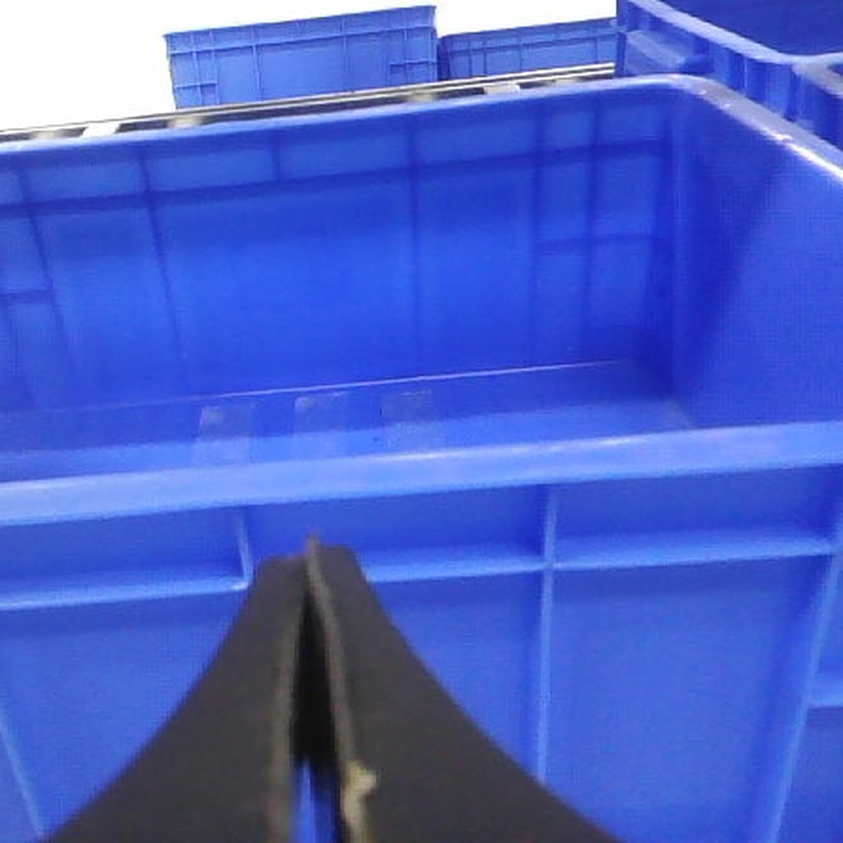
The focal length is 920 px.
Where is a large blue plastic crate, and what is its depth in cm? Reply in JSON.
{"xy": [363, 50], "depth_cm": 138.9}
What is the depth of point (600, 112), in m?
0.46
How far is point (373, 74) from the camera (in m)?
1.40
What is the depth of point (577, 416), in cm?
48.3
